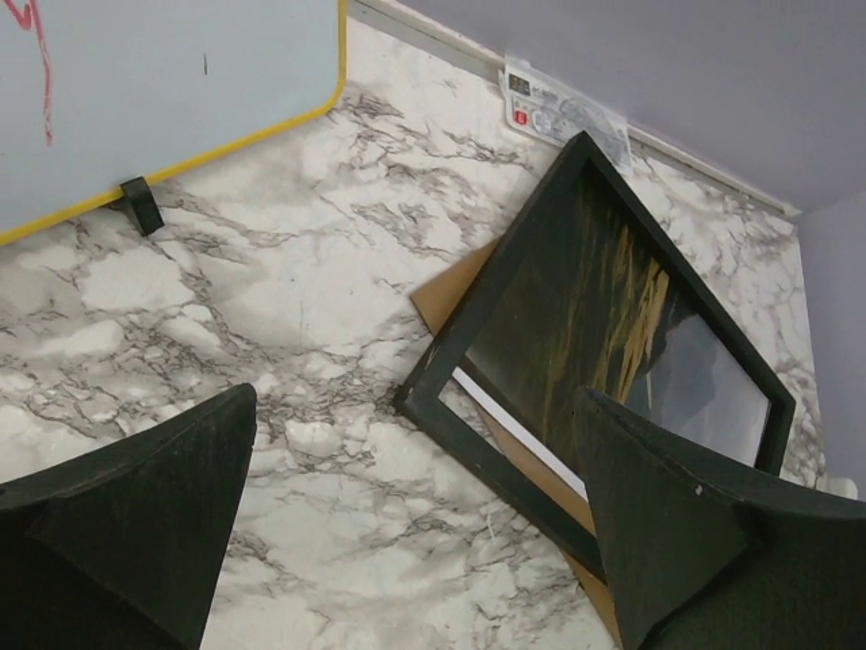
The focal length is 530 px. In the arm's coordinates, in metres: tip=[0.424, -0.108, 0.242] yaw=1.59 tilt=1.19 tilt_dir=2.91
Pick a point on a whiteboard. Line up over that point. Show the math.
Whiteboard: at (122, 91)
Going straight down, the gripper lands at: (238, 434)
Error right in the picture: about -0.087 m
Error up in the picture: about 0.165 m
Picture right, in the arm's axes = (cos(yaw), sin(yaw)) = (cos(1.59), sin(1.59)) = (-0.019, 1.000)
Picture up, in the arm's axes = (-sin(yaw), cos(yaw)) = (-1.000, -0.019)
Move = error right * picture right + error up * picture up = -0.087 * (-0.019, 1.000) + 0.165 * (-1.000, -0.019) = (-0.163, -0.090) m
Target = tip + move = (0.424, -0.108) + (-0.163, -0.090) = (0.261, -0.198) m
Distance to move = sqrt((-0.163)^2 + (-0.090)^2) = 0.186 m
Already lined up (within 0.02 m)? 0.186 >= 0.02, so no
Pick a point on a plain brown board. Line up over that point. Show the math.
Plain brown board: at (437, 298)
Going straight down, the gripper lands at: (238, 434)
Error right in the picture: about 0.142 m
Error up in the picture: about 0.110 m
Picture right, in the arm's axes = (cos(yaw), sin(yaw)) = (cos(1.59), sin(1.59)) = (-0.019, 1.000)
Picture up, in the arm's axes = (-sin(yaw), cos(yaw)) = (-1.000, -0.019)
Move = error right * picture right + error up * picture up = 0.142 * (-0.019, 1.000) + 0.110 * (-1.000, -0.019) = (-0.113, 0.140) m
Target = tip + move = (0.424, -0.108) + (-0.113, 0.140) = (0.311, 0.032) m
Distance to move = sqrt((-0.113)^2 + 0.140^2) = 0.180 m
Already lined up (within 0.02 m)? 0.180 >= 0.02, so no
